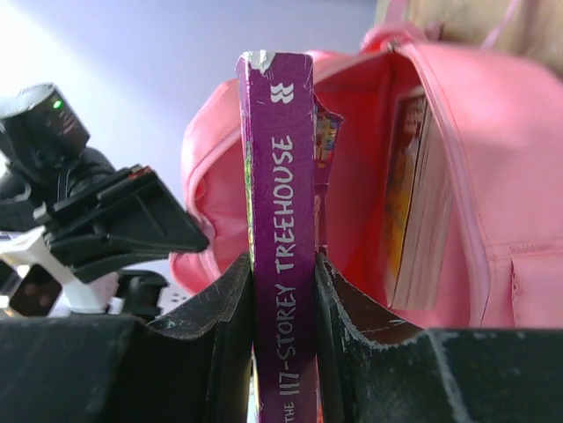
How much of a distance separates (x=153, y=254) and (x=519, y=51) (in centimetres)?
32.9

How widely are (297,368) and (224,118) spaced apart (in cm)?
17.7

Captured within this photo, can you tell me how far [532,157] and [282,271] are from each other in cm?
15.0

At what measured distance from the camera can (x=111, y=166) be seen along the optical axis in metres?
0.335

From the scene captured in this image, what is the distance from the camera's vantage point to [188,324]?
0.073 meters

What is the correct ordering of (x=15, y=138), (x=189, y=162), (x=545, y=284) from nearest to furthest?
(x=545, y=284)
(x=189, y=162)
(x=15, y=138)

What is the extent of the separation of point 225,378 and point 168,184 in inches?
30.31

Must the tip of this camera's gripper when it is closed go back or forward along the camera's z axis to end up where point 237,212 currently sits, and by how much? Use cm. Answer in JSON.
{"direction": "forward", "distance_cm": 13.5}

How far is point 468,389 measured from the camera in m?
0.030

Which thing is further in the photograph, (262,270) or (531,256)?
(531,256)

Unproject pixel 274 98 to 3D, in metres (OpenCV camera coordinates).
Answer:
(-0.005, -0.038, 0.110)

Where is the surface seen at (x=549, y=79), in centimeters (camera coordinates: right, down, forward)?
(15.8, -8.3, 20.7)

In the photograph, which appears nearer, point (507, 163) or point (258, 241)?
point (258, 241)

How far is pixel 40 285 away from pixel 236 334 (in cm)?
28.8

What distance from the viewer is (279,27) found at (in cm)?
68.1

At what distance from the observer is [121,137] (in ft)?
2.467

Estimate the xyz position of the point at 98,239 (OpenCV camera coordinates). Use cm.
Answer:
(-14.9, 1.7, 26.9)

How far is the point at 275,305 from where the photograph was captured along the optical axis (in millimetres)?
120

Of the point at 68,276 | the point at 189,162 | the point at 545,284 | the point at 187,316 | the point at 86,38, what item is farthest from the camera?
the point at 86,38

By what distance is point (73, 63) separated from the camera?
0.699 m

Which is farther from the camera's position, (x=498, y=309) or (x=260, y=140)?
(x=498, y=309)

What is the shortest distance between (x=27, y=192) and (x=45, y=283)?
0.093 m

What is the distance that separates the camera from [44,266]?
0.291 metres

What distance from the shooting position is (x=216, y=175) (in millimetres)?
264

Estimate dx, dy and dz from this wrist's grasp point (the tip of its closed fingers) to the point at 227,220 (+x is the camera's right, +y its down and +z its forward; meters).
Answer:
(-0.048, -0.015, 0.133)

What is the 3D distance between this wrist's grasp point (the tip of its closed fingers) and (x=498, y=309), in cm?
10.5

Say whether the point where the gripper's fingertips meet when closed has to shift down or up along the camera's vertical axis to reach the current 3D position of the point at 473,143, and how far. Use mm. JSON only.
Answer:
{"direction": "up", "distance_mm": 58}
